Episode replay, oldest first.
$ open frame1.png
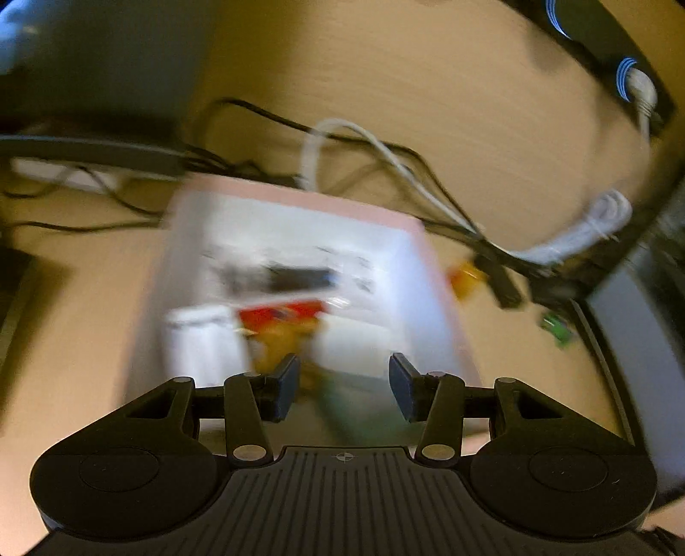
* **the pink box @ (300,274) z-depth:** 23.8 centimeters
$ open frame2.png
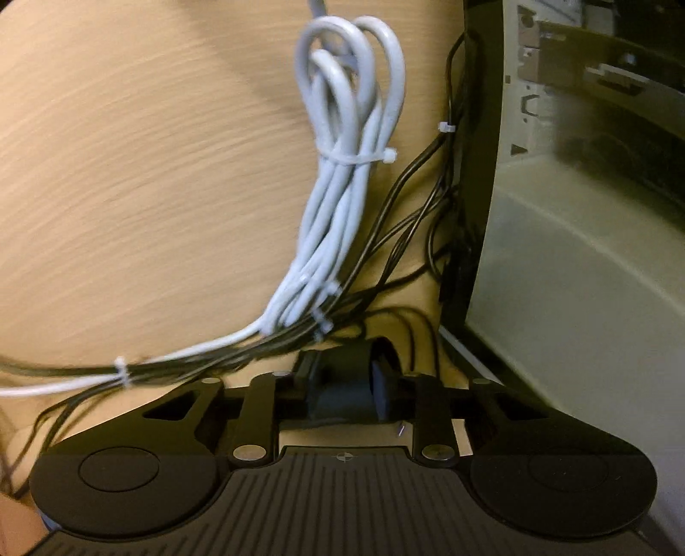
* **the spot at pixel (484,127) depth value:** 11.5 centimeters
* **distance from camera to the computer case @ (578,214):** 9.7 centimeters
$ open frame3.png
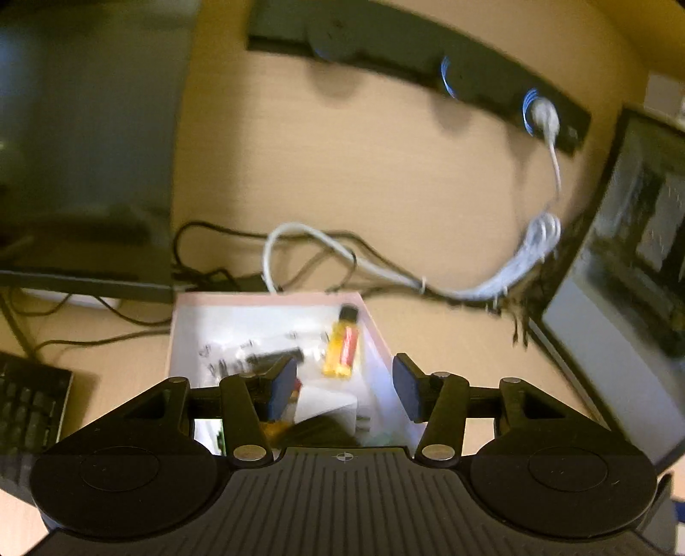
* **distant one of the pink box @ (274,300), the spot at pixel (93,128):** the pink box @ (274,300)
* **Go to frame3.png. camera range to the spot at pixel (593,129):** 37.4 centimeters
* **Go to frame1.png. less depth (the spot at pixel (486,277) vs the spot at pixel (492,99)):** the spot at pixel (492,99)
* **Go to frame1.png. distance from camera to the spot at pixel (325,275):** 24.8 centimeters
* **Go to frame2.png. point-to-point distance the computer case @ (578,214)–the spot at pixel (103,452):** 16.4 centimeters
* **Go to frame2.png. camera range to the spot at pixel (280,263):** 20.1 centimeters
